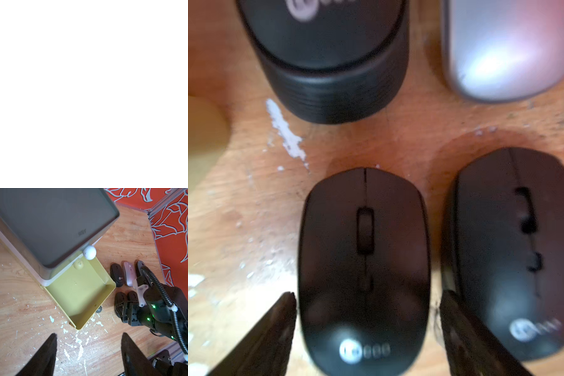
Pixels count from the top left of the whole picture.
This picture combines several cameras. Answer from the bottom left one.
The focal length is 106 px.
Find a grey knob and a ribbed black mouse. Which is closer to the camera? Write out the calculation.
Grey knob: at (99, 309), depth ≈ 36.6 cm
Ribbed black mouse: at (117, 275), depth ≈ 45.0 cm
Comparison: 36.6 < 45.0
Answer: grey knob
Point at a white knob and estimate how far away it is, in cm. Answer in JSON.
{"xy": [89, 252], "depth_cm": 21.0}
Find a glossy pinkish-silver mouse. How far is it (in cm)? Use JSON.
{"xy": [129, 273], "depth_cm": 48.4}
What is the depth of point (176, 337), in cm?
22.1
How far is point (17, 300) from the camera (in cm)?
30.2
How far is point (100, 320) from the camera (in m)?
0.398
